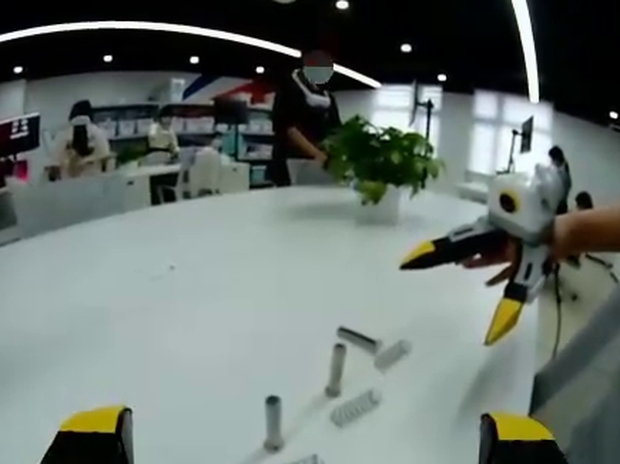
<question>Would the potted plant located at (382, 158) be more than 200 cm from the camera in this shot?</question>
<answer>nope</answer>
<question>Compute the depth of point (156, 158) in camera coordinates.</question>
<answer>The camera is 3.03 m from point (156, 158).</answer>
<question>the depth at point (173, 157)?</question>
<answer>3.15 m or so.</answer>
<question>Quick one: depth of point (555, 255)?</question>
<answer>Approximately 0.27 m.</answer>
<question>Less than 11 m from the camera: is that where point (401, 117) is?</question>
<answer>yep</answer>
